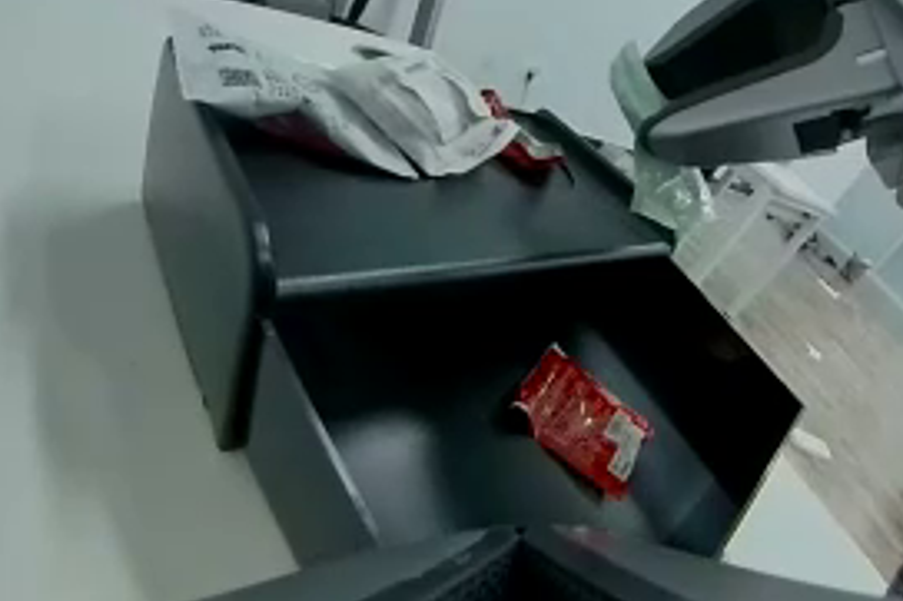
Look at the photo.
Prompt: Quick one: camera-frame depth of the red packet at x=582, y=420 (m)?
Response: 0.229

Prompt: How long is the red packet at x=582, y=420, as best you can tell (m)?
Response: 0.066

